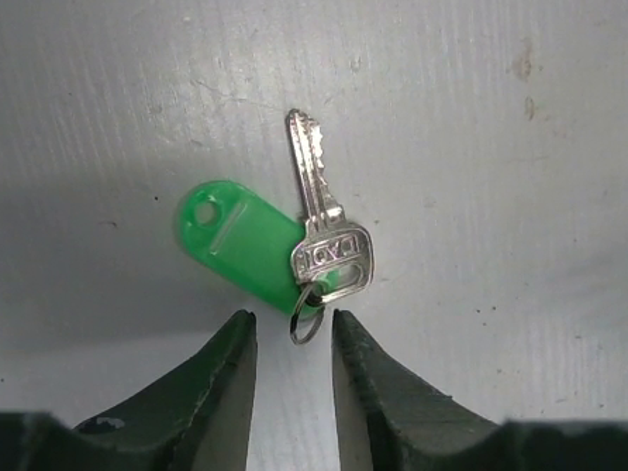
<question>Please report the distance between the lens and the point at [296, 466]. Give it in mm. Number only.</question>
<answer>170</answer>
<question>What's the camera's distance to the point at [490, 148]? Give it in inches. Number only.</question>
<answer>6.5</answer>
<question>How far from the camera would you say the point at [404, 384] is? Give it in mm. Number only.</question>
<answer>93</answer>
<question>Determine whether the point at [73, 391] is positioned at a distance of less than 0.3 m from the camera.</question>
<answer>yes</answer>
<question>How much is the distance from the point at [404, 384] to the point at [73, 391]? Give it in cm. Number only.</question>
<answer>9.2</answer>
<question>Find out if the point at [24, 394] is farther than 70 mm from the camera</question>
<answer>yes</answer>
